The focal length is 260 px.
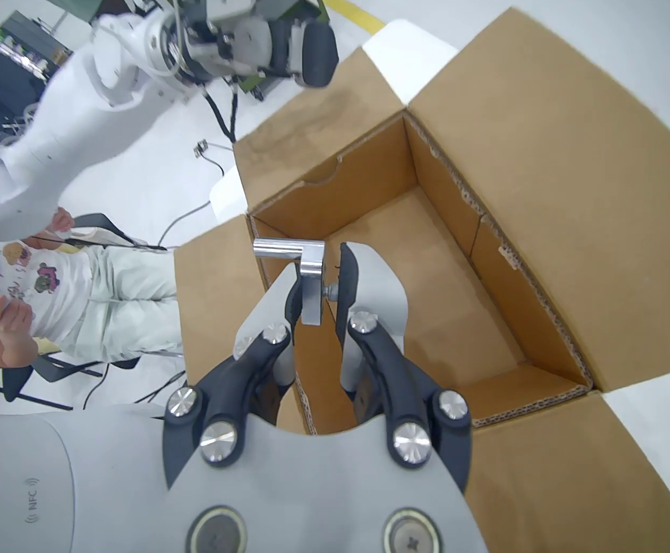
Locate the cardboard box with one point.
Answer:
[447,207]

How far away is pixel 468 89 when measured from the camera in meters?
0.228

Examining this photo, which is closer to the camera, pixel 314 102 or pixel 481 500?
pixel 481 500

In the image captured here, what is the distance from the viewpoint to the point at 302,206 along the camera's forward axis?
361 mm

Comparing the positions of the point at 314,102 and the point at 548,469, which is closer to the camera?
the point at 548,469

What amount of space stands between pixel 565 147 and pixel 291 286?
0.750 feet

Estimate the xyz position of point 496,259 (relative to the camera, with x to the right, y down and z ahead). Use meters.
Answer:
(0.154, -0.016, 0.243)

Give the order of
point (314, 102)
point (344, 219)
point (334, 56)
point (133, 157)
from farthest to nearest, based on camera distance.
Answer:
1. point (133, 157)
2. point (344, 219)
3. point (314, 102)
4. point (334, 56)

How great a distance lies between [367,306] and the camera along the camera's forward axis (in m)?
0.097

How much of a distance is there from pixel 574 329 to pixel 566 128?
0.487 feet

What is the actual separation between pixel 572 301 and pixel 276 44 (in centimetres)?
32.6

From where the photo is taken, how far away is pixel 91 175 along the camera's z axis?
217.5cm

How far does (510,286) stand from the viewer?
24.8 cm

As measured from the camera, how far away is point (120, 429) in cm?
31.2

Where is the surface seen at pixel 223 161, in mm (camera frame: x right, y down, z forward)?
(-735, -745, 1577)

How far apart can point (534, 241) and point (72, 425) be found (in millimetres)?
511

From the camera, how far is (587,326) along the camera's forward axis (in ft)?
0.552

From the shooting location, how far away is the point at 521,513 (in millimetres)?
153
